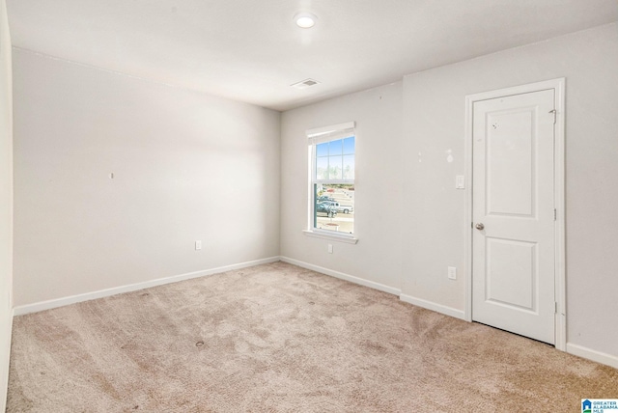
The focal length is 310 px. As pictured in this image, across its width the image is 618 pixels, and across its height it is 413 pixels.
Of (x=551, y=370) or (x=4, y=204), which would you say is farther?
(x=551, y=370)

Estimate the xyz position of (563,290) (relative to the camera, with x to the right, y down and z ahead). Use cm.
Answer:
(203, 67, 249)

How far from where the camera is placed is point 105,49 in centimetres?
292

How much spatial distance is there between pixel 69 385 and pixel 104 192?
2144 millimetres

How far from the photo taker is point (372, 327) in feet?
9.37

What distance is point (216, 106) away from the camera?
14.6 ft

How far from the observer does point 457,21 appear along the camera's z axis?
2.35m

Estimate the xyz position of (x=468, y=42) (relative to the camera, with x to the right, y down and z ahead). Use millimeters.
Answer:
(1366, -1399, 2668)

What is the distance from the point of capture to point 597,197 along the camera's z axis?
2.35 meters

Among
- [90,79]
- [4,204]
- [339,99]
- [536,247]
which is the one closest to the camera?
[4,204]

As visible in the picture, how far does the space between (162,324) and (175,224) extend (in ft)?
5.09

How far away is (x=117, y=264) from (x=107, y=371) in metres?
1.78

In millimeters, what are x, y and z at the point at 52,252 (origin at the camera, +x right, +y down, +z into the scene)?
(-2626, 470, 3197)

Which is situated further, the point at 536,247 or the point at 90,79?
the point at 90,79

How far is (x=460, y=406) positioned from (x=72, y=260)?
3.76 m

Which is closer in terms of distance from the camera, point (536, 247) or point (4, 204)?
point (4, 204)

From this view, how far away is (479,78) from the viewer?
2934mm

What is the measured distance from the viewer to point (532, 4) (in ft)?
6.95

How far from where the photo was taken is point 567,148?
248cm

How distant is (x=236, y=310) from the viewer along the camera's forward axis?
127 inches

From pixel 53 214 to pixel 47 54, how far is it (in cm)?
159

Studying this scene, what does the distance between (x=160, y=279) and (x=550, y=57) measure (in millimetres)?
4648

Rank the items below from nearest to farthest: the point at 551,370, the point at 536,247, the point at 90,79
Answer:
the point at 551,370 → the point at 536,247 → the point at 90,79
